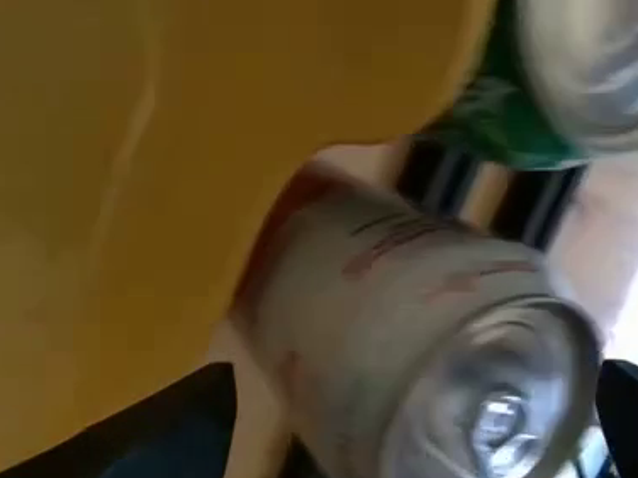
If you scanned the image starting at its right edge, which would you reach last, the silver-grey soda can at <426, 346> or the green can at <603, 66>?
a. the green can
b. the silver-grey soda can
b. the silver-grey soda can

Seen from in front of a backlit sign showing this photo, does the green can at <603, 66> appear to the right or left of the silver-grey soda can at <426, 346>?
a. right
b. left
a. right

Tearing strips off a print of this image starting at its top, which of the silver-grey soda can at <426, 346> or the green can at <603, 66> is torn away first?
a. the green can
b. the silver-grey soda can
a. the green can

